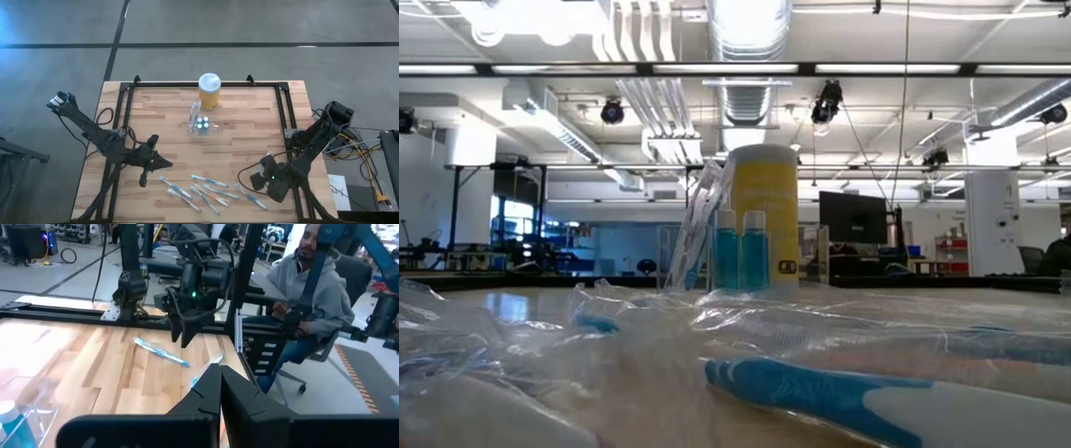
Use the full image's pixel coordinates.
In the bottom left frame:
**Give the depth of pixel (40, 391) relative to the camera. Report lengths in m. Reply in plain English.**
Pixel (40, 391) lies at roughly 0.409 metres from the camera.

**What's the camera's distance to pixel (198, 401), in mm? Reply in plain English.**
The distance from the camera to pixel (198, 401) is 65 millimetres.

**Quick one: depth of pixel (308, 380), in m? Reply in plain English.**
From where the picture was taken, pixel (308, 380) is about 1.916 metres away.

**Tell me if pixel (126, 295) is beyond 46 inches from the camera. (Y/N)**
N

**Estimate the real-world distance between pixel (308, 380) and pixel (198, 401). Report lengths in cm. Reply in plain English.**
Measured in 3D, the distance from pixel (308, 380) to pixel (198, 401) is 215.0 centimetres.

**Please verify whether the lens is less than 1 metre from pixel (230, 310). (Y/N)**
Y

